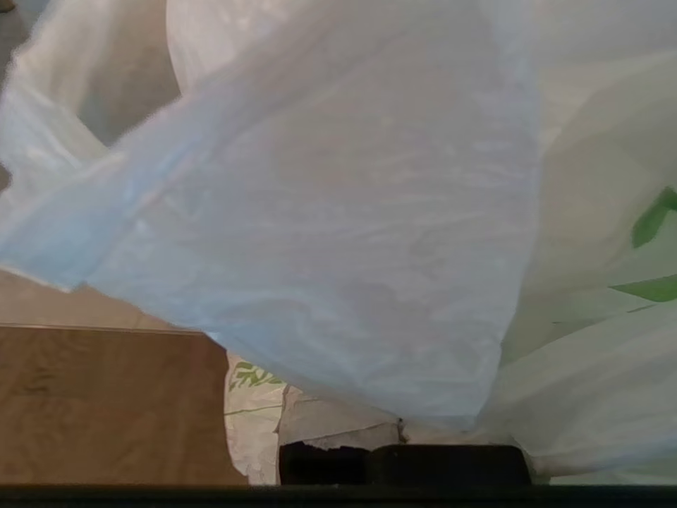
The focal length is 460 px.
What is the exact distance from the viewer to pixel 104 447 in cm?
71.3

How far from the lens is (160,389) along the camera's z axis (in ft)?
2.559

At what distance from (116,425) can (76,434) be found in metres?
0.062

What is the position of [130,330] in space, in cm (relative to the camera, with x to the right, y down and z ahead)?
(-39.7, 14.5, 85.7)

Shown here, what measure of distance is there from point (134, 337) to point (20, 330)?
0.220 meters

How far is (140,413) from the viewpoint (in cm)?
75.1

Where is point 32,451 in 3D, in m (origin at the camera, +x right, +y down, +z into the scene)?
(-0.484, 0.311, 0.707)

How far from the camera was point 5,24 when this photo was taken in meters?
1.792

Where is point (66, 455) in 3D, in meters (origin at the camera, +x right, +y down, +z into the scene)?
(-0.427, 0.316, 0.703)

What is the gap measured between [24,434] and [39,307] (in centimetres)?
26.2

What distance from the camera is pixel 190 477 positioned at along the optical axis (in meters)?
0.687

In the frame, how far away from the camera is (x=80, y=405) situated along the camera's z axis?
75.8 cm

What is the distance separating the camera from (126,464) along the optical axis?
2.290ft

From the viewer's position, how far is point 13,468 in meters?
0.688

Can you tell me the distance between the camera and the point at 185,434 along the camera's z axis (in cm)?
73.1
